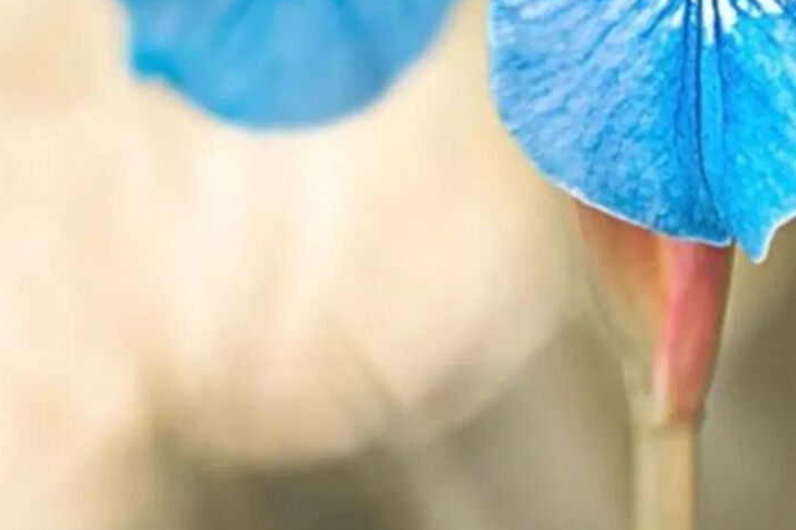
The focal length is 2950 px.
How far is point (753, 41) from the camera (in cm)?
24.5
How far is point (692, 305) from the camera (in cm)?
26.9
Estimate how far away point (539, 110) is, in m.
0.24
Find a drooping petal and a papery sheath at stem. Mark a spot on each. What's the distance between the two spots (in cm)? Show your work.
Drooping petal: at (689, 24), depth ≈ 24.5 cm
Papery sheath at stem: at (660, 313), depth ≈ 27.0 cm
Difference across the image ≈ 2.8 cm
Depth difference = 27.0 − 24.5 = 2.5 cm
Total distance = √(difference across the image² + depth difference²) = √(2.8² + 2.5²) = 3.8 cm
